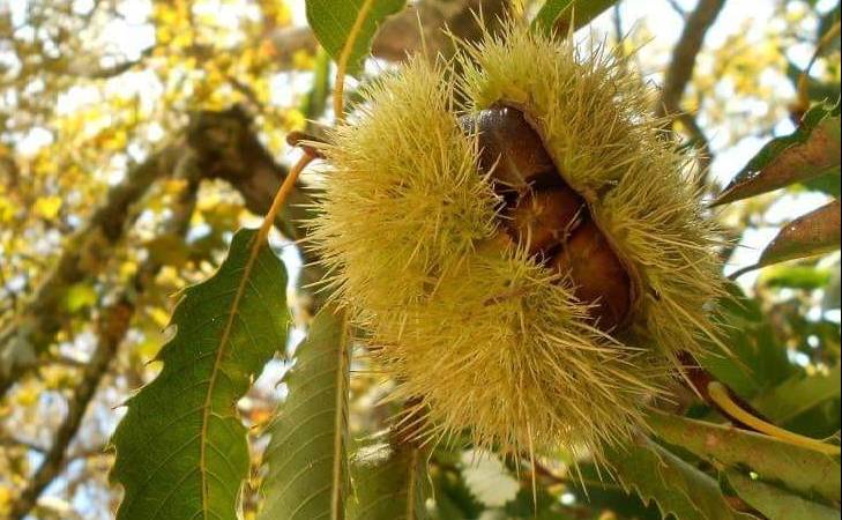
Input: What's the distance to the brown chestnut nut @ (596, 275) from the camera position? A rough figure will do.
Output: 10 inches
Input: What's nearer the camera in this picture, the spiky green husk @ (492, 289) or the green leaf @ (752, 453)?
Output: the spiky green husk
Input: Report the depth value at the spot at pixel (519, 61). A rough figure will do.
Output: 10 inches
Input: Depth of the leaf stem @ (764, 425) from the viewer? A rough figure will do.
Output: 10 inches
Input: From the camera, how far is the spot at pixel (385, 294)? A rough figure will do.
Output: 10 inches
Input: Give me the range from the camera to the spot at pixel (541, 148). A rough figure will do.
Output: 10 inches
